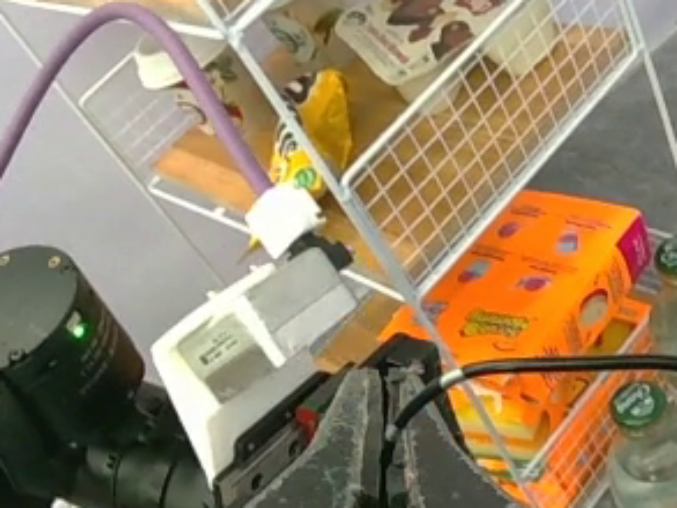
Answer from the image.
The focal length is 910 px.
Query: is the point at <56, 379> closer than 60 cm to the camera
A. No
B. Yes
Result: B
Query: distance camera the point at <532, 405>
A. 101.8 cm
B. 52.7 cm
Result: B
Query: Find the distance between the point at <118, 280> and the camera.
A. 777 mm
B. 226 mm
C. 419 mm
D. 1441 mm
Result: A
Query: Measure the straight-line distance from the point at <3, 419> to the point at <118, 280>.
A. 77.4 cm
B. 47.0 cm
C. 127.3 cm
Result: B
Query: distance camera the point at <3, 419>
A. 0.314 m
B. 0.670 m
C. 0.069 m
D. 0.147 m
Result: A
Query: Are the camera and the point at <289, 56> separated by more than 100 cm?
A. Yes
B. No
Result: B
